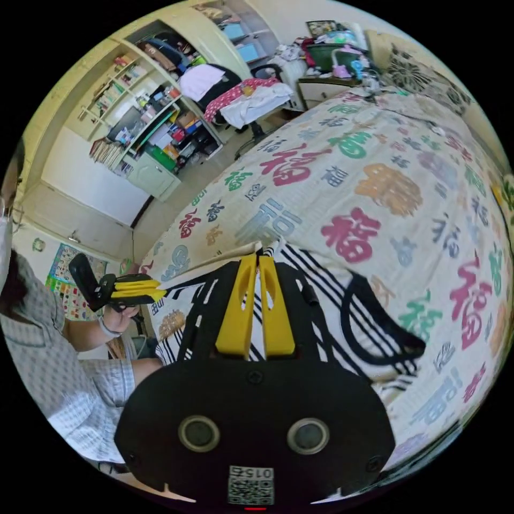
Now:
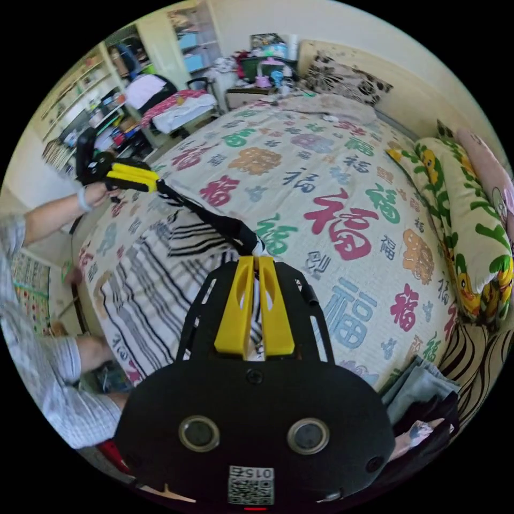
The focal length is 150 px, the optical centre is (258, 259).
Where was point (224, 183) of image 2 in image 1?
[357, 222]
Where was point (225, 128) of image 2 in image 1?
[326, 127]
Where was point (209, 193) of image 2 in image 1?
[336, 236]
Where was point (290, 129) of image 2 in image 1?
[408, 140]
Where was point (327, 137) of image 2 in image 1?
[449, 162]
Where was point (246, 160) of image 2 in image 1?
[378, 185]
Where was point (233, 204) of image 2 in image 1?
[376, 263]
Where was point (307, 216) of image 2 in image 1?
[452, 297]
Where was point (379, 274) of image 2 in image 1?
out of view
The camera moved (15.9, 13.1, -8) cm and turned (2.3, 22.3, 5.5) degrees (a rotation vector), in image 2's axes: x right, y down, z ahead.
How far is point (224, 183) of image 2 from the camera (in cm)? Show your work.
Match in image 1: (357, 222)
Lens distortion: too large to triangulate
Estimated depth: about 35.9 cm
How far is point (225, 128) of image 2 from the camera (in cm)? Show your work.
Match in image 1: (326, 127)
Lens distortion: too large to triangulate
Estimated depth: about 46.7 cm
